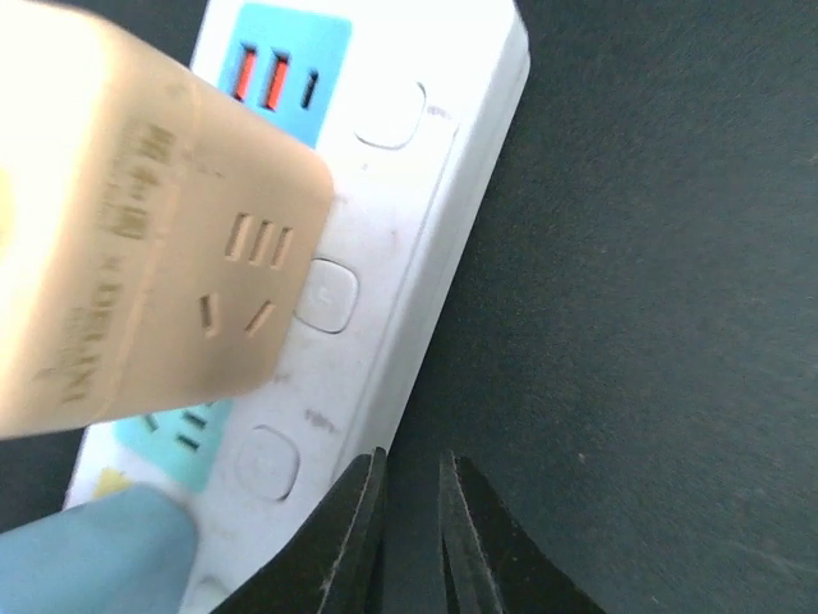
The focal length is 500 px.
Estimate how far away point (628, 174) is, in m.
0.118
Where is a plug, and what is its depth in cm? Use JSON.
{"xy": [162, 214], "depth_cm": 7.1}
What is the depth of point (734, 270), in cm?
10.9
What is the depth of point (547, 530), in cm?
12.4
